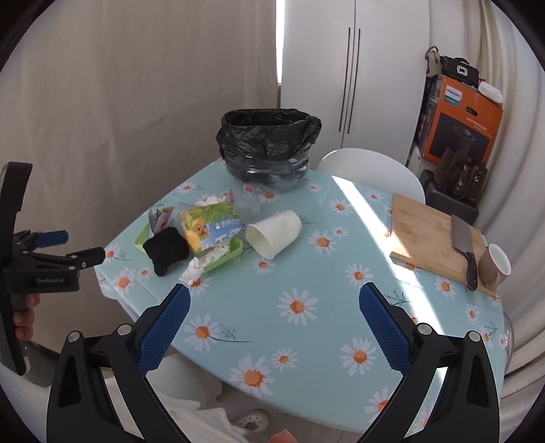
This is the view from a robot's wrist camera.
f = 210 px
A puck slides from the wooden board at pixel [421, 229] horizontally toward the left border of the image. Will it go over the image's central vertical line? Answer in JSON.

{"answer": "yes"}

If this photo were mirrored left to right, would the part of the wooden board at pixel [421, 229] end up on the left half? Answer in JSON.

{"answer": "yes"}

